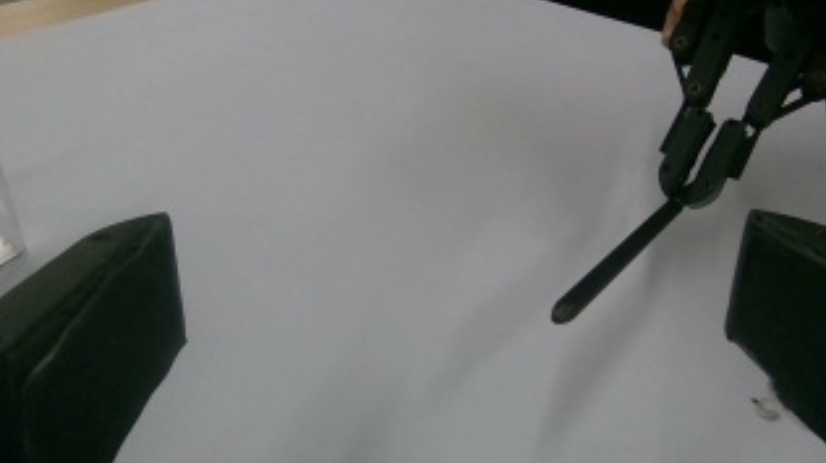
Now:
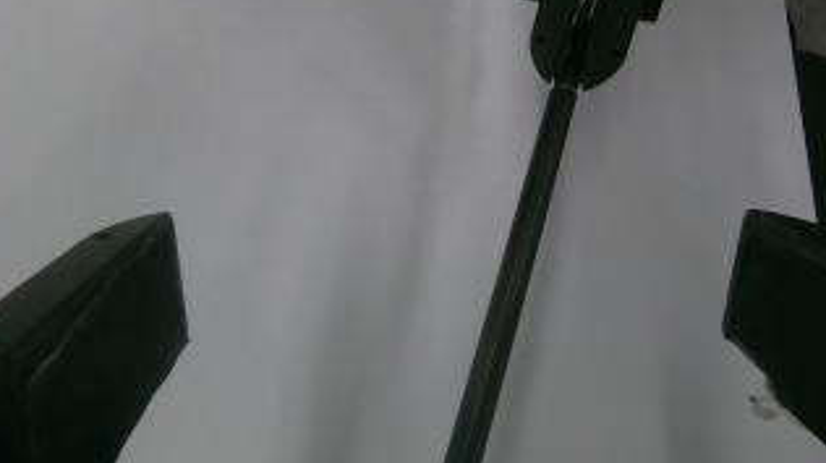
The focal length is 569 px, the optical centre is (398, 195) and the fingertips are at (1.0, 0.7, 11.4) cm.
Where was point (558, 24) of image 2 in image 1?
[677, 160]
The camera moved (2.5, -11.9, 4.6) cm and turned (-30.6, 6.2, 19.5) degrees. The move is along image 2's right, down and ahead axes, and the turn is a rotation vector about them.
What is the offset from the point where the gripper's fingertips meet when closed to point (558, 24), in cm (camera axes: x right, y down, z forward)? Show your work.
Match in image 1: (677, 160)
Lens distortion: small
Without the rotation = (677, 160) rotated by (30.6, -6.2, -19.5) degrees = (572, -284)
Parallax in y = -284 - 24 = -308 px
Pixels from centre = -284 - 195 = -479 px
Depth = (focal length × move down - pixels from centre × move ahead) / parallax = (569 × (-11.9) - (-479) × 4.6) / (-308) = (-6771.1 - (-2203.4)) / (-308) = -4567.7 / (-308) = 14.8 cm
Right of the camera = (x - centre x) × depth / focal length = (558 - 398) × 14.8 / 569 = 4.2 cm
Down from the camera = (y - centre y) × depth / focal length = (24 - 195) × 14.8 / 569 = -4.4 cm
Offset = (right, down, depth) - fingertips = (4.2, -4.4, 14.8) - (1.0, 0.7, 11.4) = (3.2, -5.1, 3.4) cm
If I closed now, would that point be between the fingertips? no
